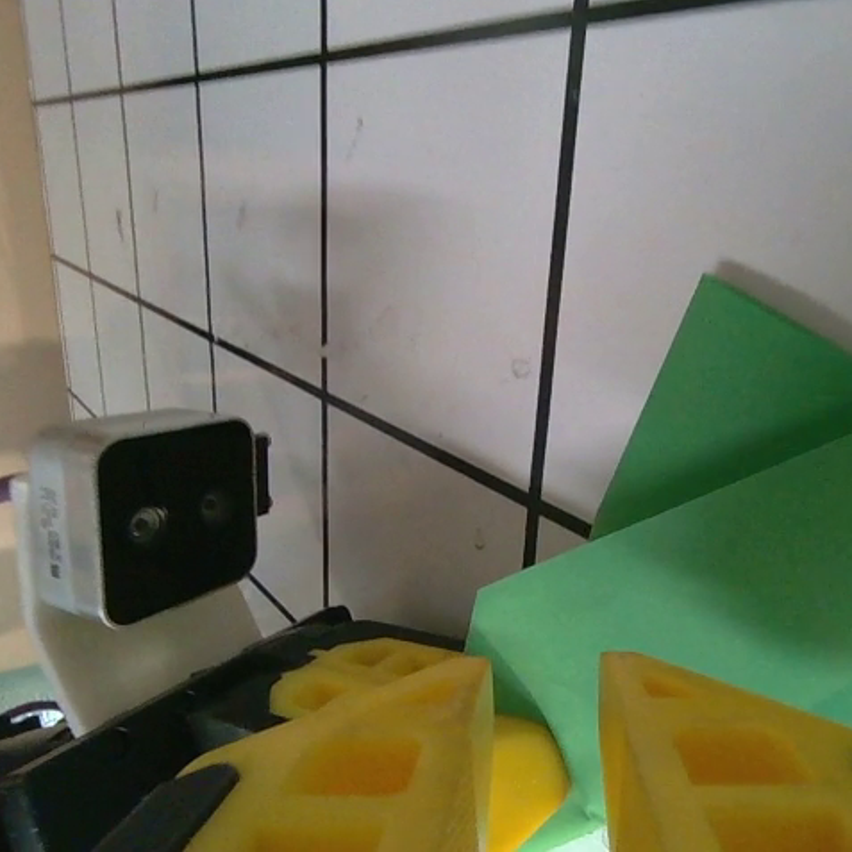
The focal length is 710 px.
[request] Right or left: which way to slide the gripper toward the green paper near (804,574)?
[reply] right
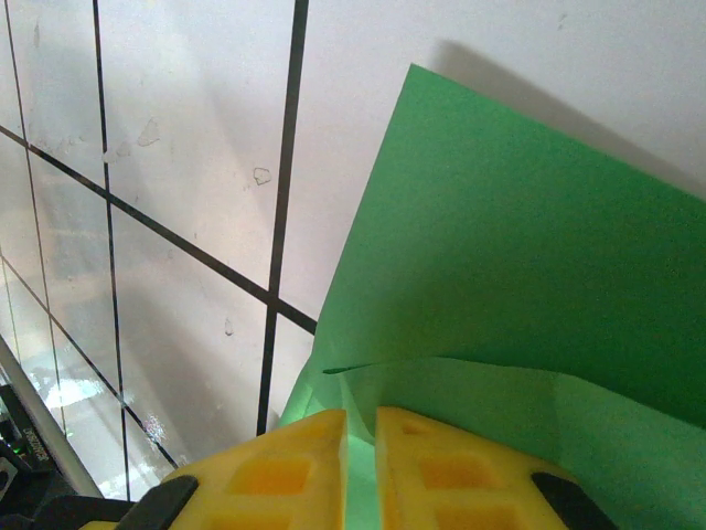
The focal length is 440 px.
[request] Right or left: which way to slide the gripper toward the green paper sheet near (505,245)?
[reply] right
